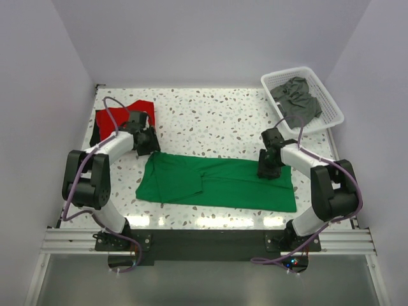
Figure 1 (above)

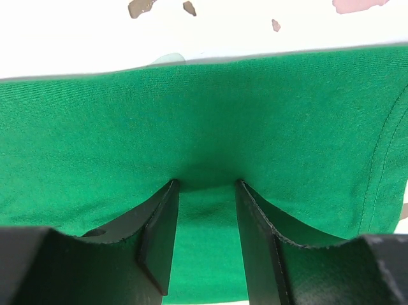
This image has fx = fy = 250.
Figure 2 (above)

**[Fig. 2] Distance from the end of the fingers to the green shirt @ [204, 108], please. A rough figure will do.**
Roughly 5 centimetres

